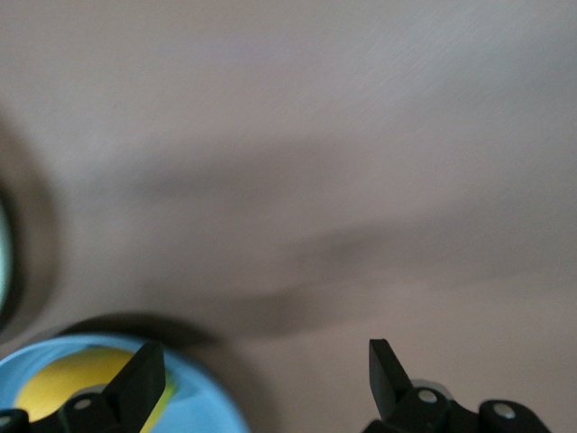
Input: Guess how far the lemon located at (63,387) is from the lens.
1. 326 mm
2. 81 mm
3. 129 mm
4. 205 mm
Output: 4. 205 mm
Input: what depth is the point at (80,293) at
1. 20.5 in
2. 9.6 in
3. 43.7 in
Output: 2. 9.6 in
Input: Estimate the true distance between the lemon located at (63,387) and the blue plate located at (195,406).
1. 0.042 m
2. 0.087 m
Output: 2. 0.087 m
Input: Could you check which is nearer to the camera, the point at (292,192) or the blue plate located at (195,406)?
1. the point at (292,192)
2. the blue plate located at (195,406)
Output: 1. the point at (292,192)
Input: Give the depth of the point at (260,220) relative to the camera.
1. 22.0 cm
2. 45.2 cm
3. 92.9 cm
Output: 1. 22.0 cm
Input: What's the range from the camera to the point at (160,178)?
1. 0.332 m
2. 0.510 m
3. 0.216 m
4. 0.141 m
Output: 3. 0.216 m
